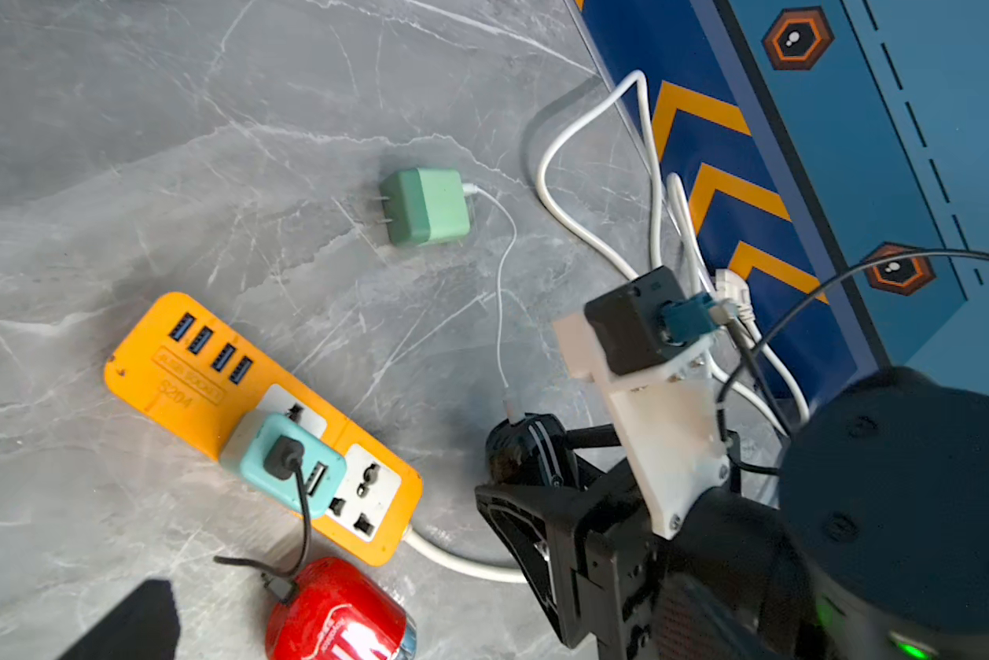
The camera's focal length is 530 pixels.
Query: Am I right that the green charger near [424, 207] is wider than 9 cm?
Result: No.
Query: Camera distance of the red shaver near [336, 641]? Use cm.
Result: Looks like 25 cm.
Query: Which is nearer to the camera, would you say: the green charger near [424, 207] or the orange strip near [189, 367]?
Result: The orange strip, by the look of it.
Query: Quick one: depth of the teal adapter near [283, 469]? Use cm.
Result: Depth: 19 cm.
